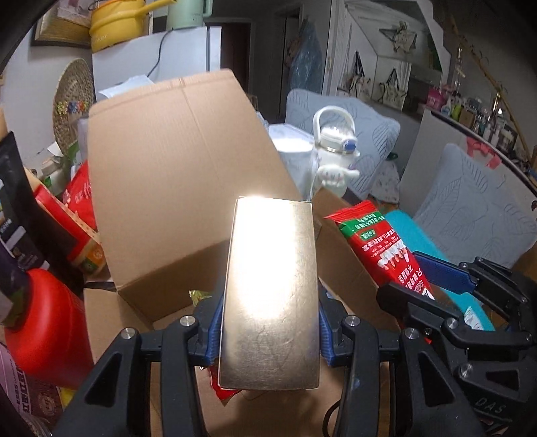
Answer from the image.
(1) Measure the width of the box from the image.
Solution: 4.2 cm
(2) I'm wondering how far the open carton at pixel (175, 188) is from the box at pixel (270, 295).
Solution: 15.4 cm
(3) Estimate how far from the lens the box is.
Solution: 8.7 cm
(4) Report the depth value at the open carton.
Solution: 18.9 cm
